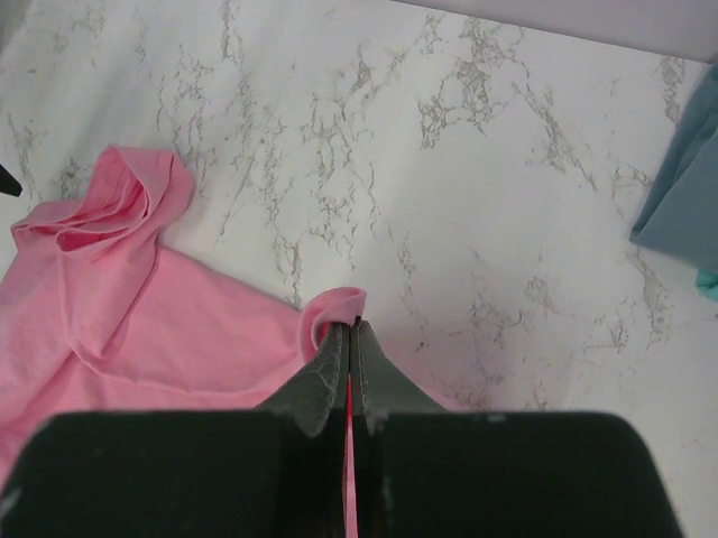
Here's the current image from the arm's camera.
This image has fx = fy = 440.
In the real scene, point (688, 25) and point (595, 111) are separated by 8 centimeters, point to point.
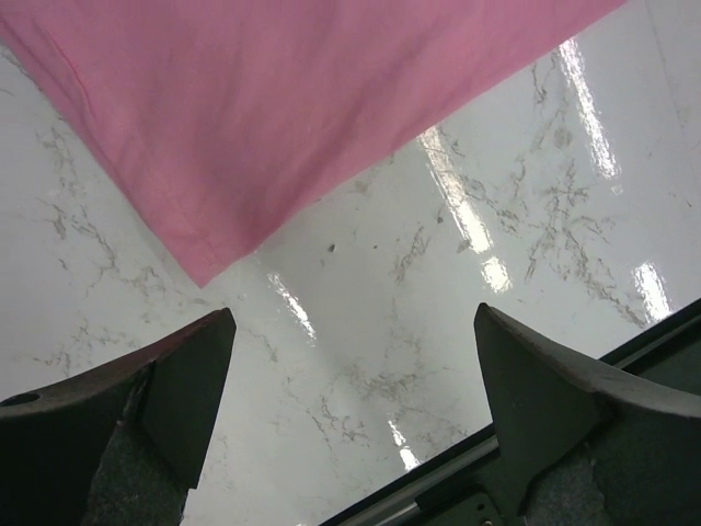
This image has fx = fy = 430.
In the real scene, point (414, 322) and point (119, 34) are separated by 24 centimeters, point to point.
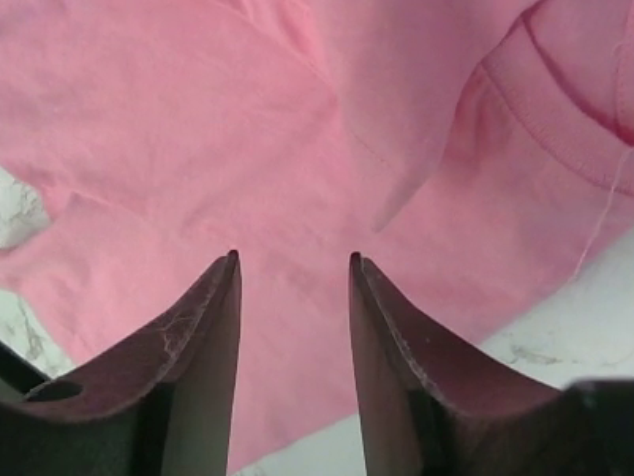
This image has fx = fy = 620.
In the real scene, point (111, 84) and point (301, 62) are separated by 9 centimeters, point to point.
